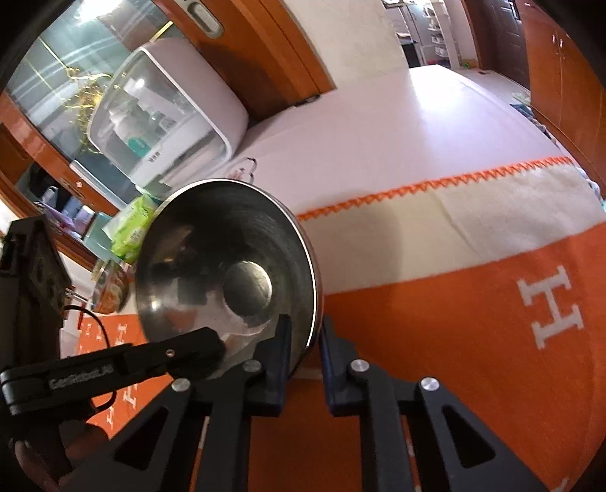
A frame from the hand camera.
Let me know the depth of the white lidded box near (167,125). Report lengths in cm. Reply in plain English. The white lidded box near (167,125) sits about 29.6 cm away.
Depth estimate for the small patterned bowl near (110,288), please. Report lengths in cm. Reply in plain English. 29.6 cm.
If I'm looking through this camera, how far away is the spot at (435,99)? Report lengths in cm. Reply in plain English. Looks like 21.1 cm.
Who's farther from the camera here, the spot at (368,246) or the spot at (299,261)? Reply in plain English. I think the spot at (368,246).
